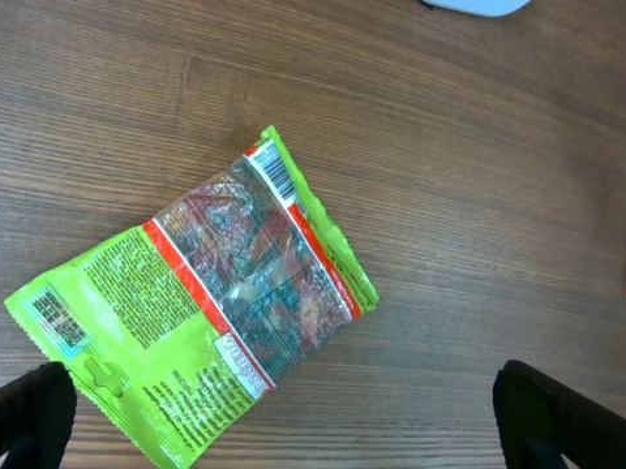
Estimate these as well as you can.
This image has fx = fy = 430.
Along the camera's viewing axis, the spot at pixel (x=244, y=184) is 9.6 in out.
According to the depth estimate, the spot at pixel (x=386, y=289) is 12.3 in from the camera.
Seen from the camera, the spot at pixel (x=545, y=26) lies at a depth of 14.3 in.
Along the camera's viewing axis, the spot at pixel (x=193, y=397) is 9.7 in out.
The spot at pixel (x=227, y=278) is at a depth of 9.7 in.
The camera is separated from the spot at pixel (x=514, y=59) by 13.9 in.
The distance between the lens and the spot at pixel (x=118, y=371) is 9.2 in.
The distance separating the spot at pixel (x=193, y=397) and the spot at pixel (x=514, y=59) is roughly 13.8 in.
